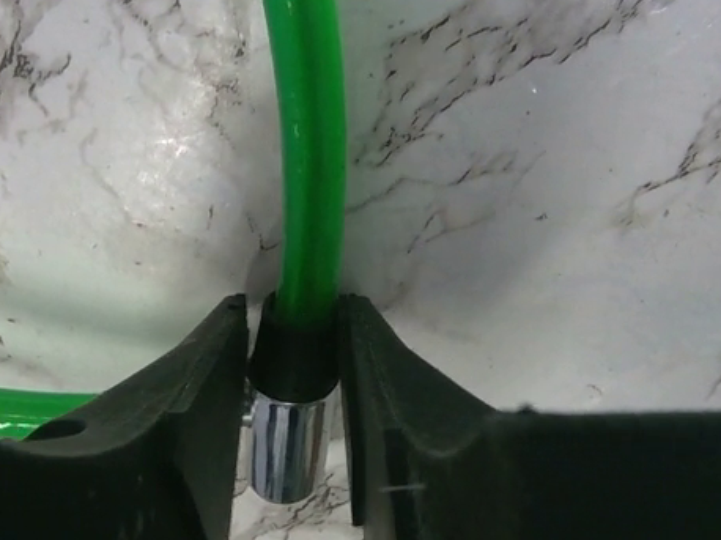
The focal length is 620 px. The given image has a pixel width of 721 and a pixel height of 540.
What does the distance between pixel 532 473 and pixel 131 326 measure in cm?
14.6

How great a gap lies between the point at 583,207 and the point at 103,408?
0.10 metres

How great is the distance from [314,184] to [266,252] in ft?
0.11

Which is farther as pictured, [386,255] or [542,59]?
[386,255]

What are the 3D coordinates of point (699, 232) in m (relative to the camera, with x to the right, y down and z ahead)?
(0.074, -0.008, 0.137)

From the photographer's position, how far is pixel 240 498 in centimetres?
19.5

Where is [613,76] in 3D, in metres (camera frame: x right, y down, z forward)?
(0.049, -0.038, 0.121)

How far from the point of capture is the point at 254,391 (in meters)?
0.14

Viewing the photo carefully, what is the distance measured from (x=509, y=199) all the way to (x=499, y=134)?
15 millimetres

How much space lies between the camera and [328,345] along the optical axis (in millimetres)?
139

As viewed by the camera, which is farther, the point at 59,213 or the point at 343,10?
the point at 59,213

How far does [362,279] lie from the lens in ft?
0.49

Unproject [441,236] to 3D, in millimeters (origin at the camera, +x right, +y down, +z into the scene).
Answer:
(18, -8, 142)

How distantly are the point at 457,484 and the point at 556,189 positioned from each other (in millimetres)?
103

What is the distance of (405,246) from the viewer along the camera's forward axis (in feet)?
0.47

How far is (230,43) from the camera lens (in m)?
0.12

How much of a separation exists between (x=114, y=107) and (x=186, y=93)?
0.02 metres

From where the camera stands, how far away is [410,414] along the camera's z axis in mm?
80

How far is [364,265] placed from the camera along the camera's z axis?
0.483 feet

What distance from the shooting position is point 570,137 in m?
0.13
